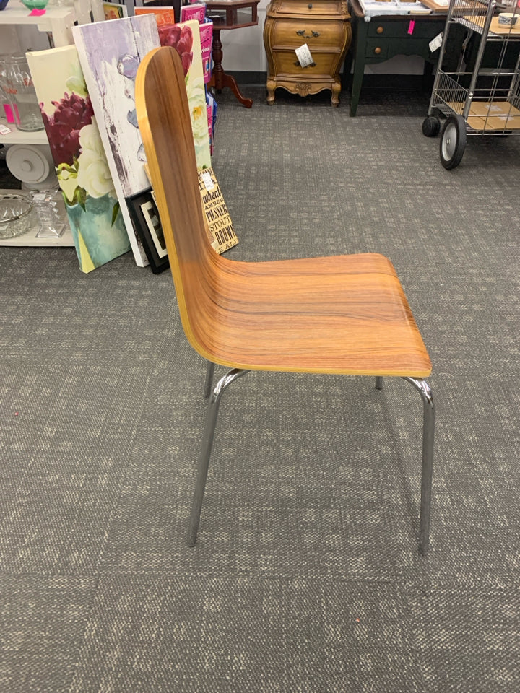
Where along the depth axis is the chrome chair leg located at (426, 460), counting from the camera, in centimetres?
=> 129.0 centimetres.
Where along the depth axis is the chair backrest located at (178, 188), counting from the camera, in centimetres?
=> 108.9 centimetres.
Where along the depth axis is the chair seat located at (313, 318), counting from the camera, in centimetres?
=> 127.8 centimetres.
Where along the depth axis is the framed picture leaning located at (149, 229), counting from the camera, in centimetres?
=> 211.6 centimetres.
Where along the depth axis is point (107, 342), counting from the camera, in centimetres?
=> 186.4 centimetres.
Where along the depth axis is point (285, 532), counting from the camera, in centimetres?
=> 143.0 centimetres.
